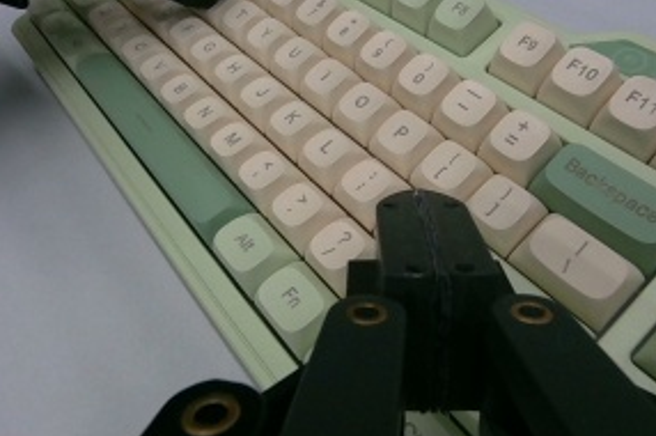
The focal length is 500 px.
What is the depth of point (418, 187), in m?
0.144
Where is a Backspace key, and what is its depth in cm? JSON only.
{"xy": [611, 205], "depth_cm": 12.2}
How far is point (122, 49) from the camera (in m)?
0.206
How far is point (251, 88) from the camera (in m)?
0.176
